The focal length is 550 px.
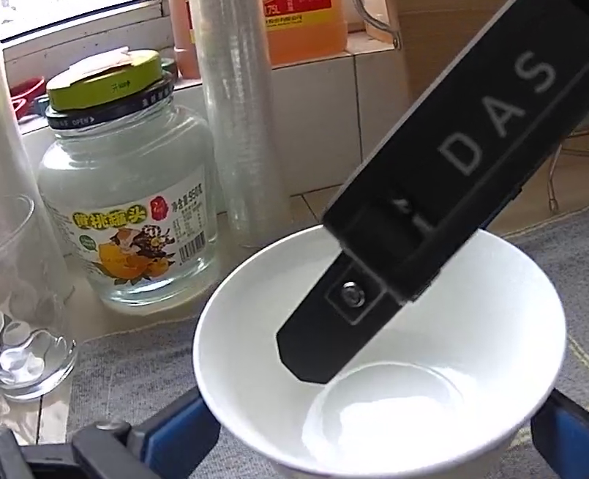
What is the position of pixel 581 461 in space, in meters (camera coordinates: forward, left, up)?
(0.099, -0.061, -0.048)

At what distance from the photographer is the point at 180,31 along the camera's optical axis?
0.41m

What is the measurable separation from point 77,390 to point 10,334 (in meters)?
0.05

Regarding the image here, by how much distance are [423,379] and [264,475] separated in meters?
0.09

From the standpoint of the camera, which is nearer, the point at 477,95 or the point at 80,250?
the point at 477,95

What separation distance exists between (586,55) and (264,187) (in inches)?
12.41

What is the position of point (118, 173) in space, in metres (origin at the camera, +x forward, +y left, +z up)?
(0.291, 0.099, 0.036)

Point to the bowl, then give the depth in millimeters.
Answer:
(384, 358), 178 millimeters

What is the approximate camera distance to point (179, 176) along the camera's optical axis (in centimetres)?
30.7

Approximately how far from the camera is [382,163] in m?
0.08

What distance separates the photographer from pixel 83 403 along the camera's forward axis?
272 millimetres

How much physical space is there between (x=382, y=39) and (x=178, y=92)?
178 millimetres

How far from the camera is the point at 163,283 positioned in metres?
0.33

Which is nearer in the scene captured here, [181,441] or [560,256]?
[181,441]

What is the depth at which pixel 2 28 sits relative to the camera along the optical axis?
447 millimetres

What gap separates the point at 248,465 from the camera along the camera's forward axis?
0.23m

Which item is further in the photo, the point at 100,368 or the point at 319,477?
the point at 100,368

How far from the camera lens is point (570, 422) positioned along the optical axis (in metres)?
0.11
